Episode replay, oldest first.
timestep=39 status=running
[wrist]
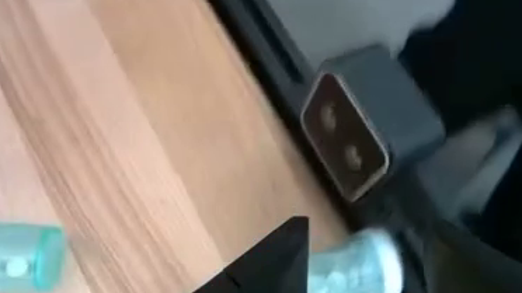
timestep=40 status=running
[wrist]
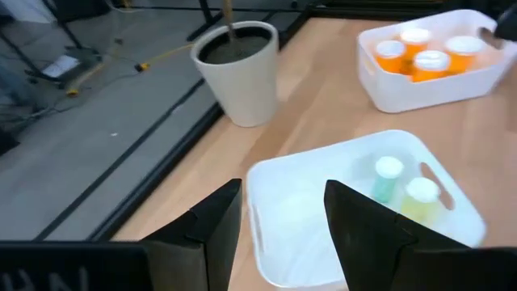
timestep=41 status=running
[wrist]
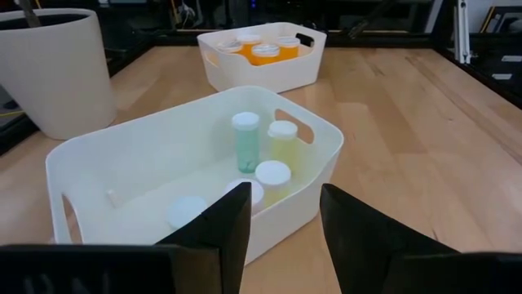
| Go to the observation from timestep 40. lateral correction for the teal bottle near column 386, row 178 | Right |
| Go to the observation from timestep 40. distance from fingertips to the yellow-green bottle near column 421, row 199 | 9 inches |
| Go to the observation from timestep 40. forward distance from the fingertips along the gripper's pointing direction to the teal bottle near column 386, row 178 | 7 inches |
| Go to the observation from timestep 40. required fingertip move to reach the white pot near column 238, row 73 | Left: 2 inches, then up: 1 inch, then forward: 11 inches |
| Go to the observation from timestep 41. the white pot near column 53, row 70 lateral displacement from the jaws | Left: 10 inches |
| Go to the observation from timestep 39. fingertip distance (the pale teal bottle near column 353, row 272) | 2 inches |
